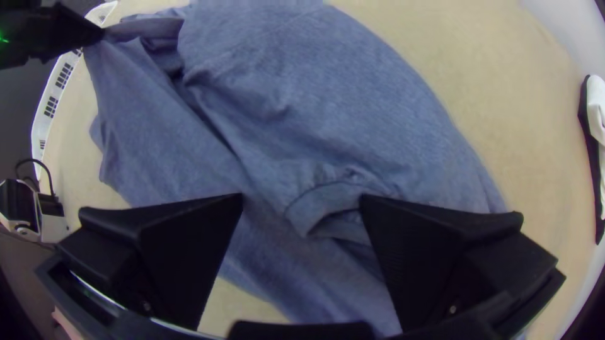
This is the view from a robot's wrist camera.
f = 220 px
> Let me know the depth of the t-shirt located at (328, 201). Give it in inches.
4.1 in
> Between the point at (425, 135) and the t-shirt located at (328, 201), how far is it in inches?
2.6 in
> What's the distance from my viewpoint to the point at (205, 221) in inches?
2.9 in
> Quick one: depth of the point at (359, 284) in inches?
4.2 in
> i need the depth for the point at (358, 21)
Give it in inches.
6.8 in
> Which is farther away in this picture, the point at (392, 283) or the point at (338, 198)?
the point at (338, 198)
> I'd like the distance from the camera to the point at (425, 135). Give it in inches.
4.3 in
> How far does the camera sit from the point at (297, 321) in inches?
4.1 in
